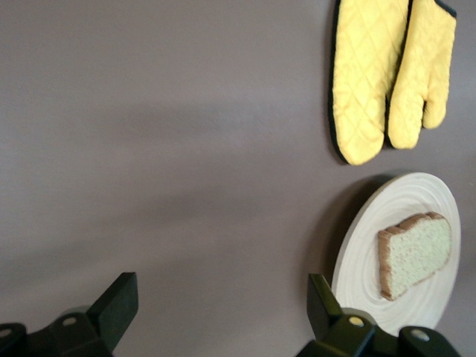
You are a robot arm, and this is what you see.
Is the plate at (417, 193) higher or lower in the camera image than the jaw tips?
Higher
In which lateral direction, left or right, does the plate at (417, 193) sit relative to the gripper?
Right
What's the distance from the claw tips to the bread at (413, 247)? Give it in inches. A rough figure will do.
15 in
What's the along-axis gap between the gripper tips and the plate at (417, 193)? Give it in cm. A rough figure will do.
28 cm
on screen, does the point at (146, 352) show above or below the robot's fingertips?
Below
